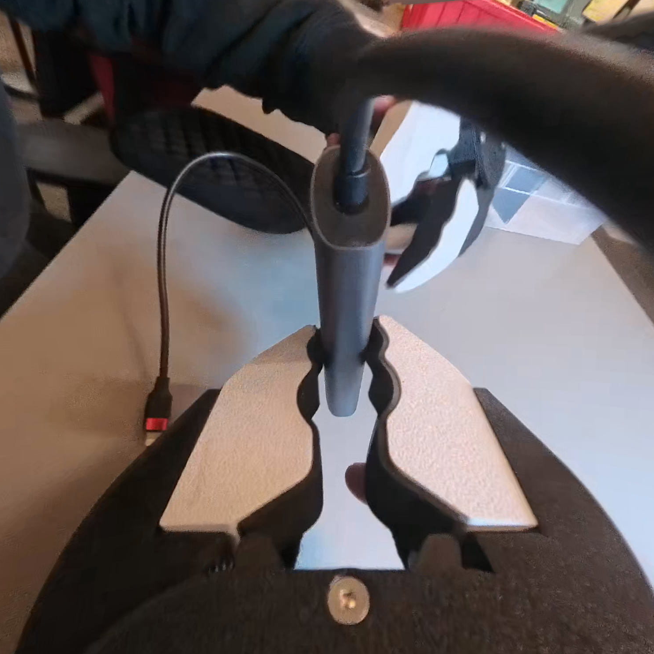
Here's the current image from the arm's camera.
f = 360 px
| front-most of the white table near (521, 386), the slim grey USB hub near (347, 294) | the slim grey USB hub |
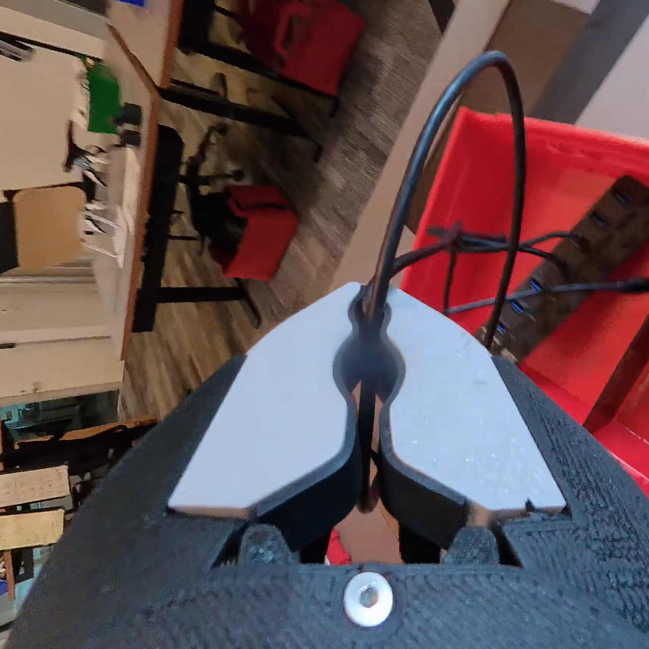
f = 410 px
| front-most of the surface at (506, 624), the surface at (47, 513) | the surface at (506, 624) |
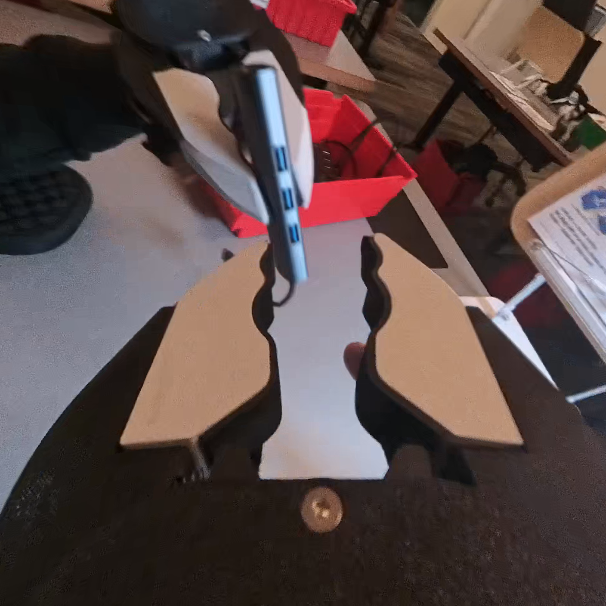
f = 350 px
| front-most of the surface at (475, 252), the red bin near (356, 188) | the red bin near (356, 188) |
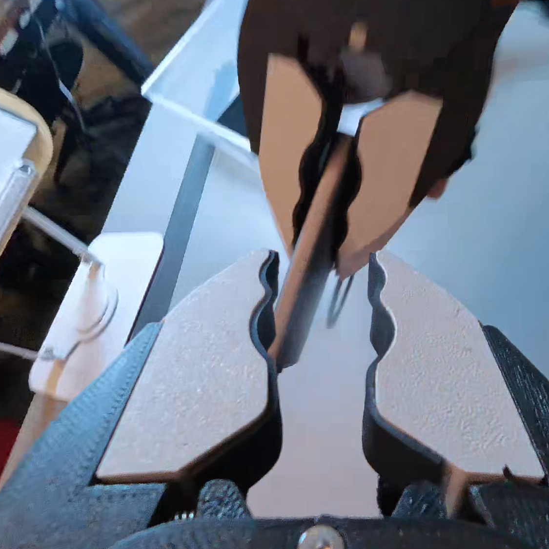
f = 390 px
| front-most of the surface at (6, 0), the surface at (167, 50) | the surface at (6, 0) |
